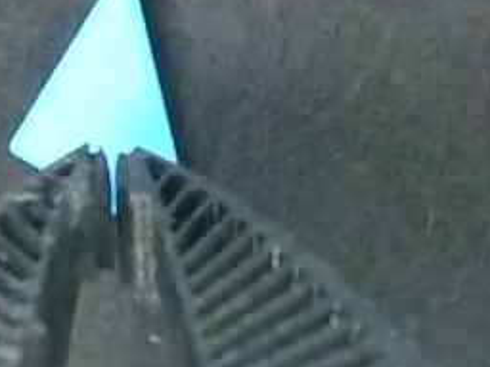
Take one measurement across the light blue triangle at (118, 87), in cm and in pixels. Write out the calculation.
Actual size: about 2.0 cm
Edges: (64, 54), (170, 119)
Apparent size = sqrt((170 - 64)^2 + (119 - 54)^2) = 124 px
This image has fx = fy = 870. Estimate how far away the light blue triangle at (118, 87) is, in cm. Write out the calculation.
Distance = focal length * actual size / apparent size = 870 * 2.0 / 124 = 14.0 cm
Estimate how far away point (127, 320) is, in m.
0.14
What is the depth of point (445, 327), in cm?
14.9
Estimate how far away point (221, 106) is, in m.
0.15
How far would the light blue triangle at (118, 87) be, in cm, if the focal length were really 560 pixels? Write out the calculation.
Distance = focal length * actual size / apparent size = 560 * 2.0 / 124 = 9.0 cm
